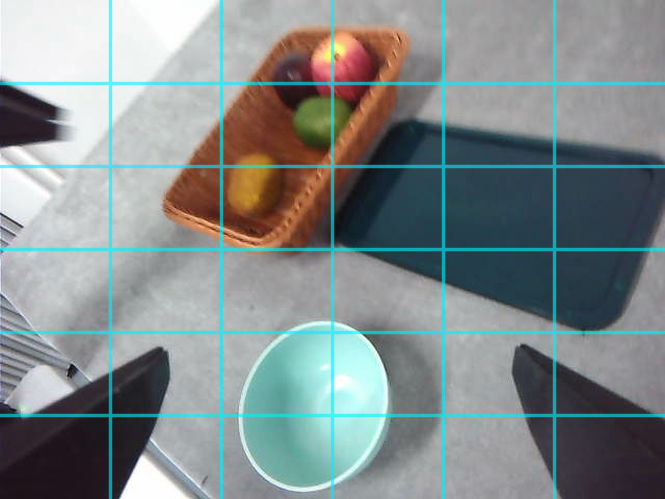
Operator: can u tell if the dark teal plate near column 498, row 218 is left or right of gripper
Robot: Right!
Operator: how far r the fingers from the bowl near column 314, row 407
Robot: The fingertips are 28.9 centimetres from the bowl near column 314, row 407.
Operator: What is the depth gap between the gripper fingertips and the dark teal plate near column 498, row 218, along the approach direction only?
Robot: 28.9 centimetres ahead.
